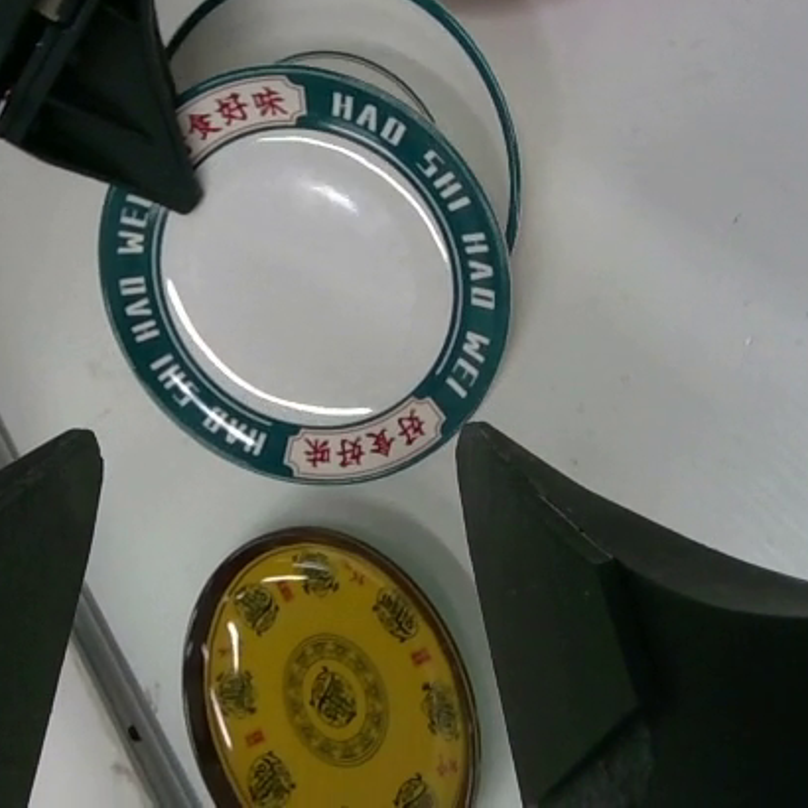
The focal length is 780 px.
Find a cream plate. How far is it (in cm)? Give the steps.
Position in the image: (316, 320)
Opposite edges: (205, 197), (474, 407)
Apparent size = sqrt((474 - 205)**2 + (407 - 197)**2) = 341 px
Physical size ~ 14.2 cm
Distance from the camera = focal length * physical size / apparent size = 780 * 14.2 / 341 = 32.5 cm
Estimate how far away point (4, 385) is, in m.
0.515
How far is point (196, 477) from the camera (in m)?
0.405
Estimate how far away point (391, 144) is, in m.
0.288
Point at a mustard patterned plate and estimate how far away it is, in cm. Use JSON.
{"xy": [326, 680], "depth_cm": 33.9}
